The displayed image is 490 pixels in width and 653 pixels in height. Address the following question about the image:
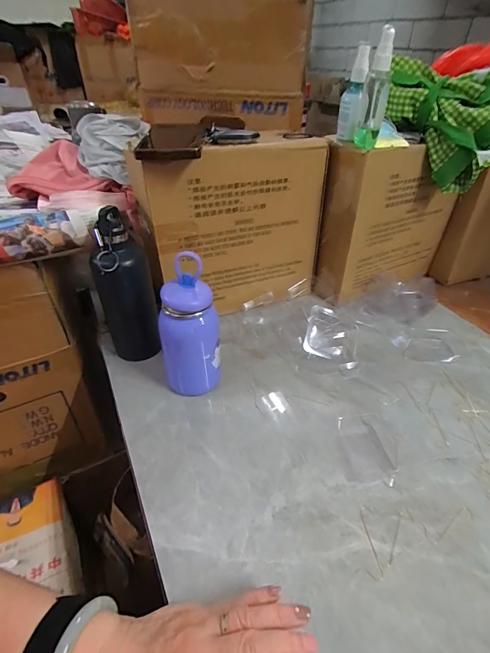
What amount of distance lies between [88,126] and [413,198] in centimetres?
55.5

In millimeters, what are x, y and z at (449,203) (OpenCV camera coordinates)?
(401, -241, 638)

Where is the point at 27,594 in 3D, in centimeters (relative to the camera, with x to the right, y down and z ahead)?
(-17.6, 21.8, 29.8)

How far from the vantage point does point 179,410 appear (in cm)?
45.9

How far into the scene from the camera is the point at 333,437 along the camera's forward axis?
0.427 metres

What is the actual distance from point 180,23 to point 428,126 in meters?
0.448

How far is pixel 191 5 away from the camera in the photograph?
1.825ft

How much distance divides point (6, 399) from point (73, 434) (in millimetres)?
171

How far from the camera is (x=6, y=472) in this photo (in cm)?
67.3

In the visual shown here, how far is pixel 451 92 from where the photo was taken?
1.638 ft

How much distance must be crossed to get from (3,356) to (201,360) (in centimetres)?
32.3

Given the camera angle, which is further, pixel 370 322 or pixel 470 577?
pixel 370 322

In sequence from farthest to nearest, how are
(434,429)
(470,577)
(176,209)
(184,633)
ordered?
1. (176,209)
2. (434,429)
3. (470,577)
4. (184,633)

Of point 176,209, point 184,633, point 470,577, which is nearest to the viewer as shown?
point 184,633

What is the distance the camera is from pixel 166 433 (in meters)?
0.433

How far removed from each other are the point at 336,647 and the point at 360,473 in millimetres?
156

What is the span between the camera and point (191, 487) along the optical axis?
0.379m

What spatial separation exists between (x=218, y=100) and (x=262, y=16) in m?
0.148

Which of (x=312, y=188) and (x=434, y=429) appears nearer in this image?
(x=434, y=429)

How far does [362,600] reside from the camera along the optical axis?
0.295 meters

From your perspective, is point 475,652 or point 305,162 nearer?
point 475,652

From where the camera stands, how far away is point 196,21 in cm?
58.1

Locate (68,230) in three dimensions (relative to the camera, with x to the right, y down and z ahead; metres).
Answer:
(-0.214, -0.118, 0.438)
